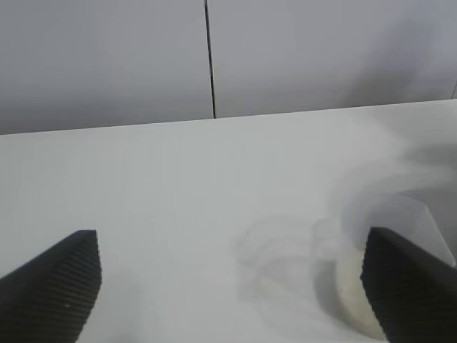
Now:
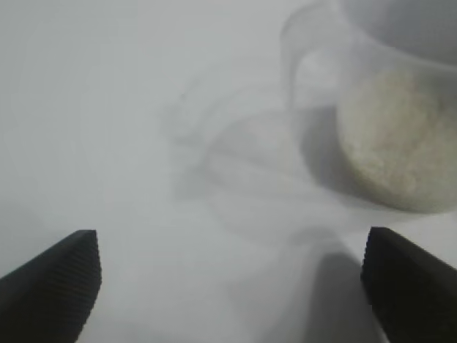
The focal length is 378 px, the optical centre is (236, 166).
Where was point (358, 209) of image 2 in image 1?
[342, 328]
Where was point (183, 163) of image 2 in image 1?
[242, 277]
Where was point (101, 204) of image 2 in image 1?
[191, 292]
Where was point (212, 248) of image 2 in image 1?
[254, 332]
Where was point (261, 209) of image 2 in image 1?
[286, 316]
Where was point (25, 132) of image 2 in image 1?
[147, 237]
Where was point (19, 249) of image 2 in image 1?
[141, 309]
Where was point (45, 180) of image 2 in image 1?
[158, 270]
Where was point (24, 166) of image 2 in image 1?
[145, 259]
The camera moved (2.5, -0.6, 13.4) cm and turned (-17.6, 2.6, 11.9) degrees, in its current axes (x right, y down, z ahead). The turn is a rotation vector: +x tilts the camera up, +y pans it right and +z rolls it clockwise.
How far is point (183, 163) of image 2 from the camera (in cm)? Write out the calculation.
Same point in image 1: (242, 277)
Lens distortion: small
With the camera's turn undone = (242, 277) rotated by (17.6, -2.6, -11.9) degrees = (235, 157)
Disparity in x = 235 − 183 = 52 px
Pixels from centre = 235 − 236 = -1 px
Depth = (focal length × move right − pixels from centre × move ahead) / disparity = (378 × 2.5 − (-1) × 13.4) / 52 = (945 − (-13.4)) / 52 = 958.4 / 52 = 18.4 cm
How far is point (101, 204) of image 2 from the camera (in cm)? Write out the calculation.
Same point in image 1: (191, 292)
Lens distortion: small
With the camera's turn undone = (191, 292) rotated by (17.6, -2.6, -11.9) degrees = (190, 180)
Disparity in x = 190 − 101 = 89 px
Pixels from centre = 190 − 236 = -46 px
Depth = (focal length × move right − pixels from centre × move ahead) / disparity = (378 × 2.5 − (-46) × 13.4) / 89 = (945 − (-616.4)) / 89 = 1561.4 / 89 = 17.5 cm
